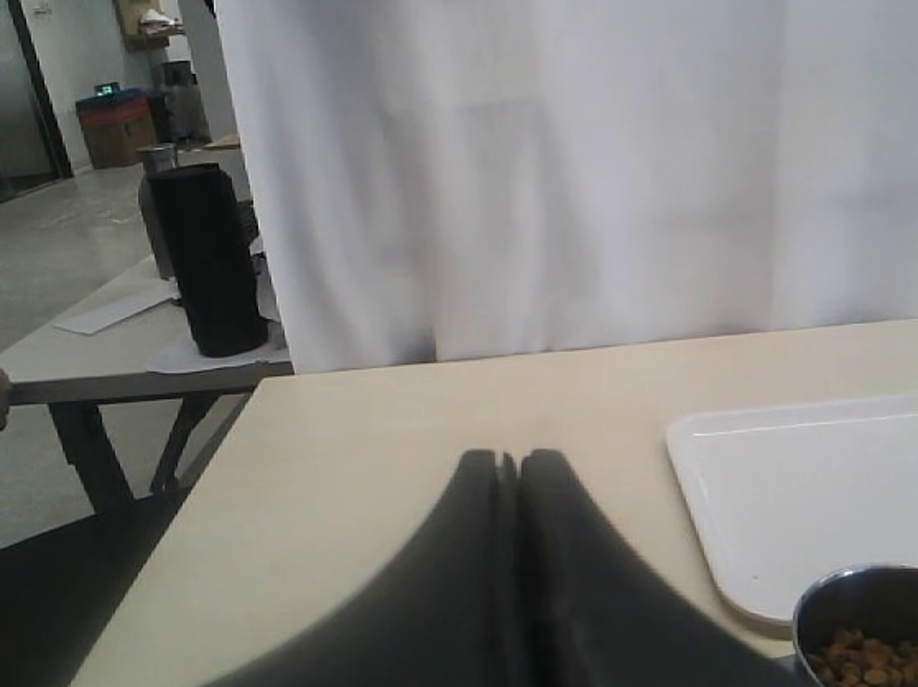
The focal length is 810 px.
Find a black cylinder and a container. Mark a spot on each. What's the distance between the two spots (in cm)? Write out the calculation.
Black cylinder: at (194, 202), depth ≈ 81.7 cm
Container: at (897, 604), depth ≈ 35.5 cm
Gap in the image plane ≈ 54.9 cm
Depth gap = 81.7 - 35.5 = 46.2 cm
Total distance = sqrt(gap in the image plane^2 + depth gap^2) = sqrt(54.9^2 + 46.2^2) = 71.8 cm
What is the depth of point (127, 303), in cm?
107.3
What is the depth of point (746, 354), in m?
0.720
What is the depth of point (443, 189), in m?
0.696
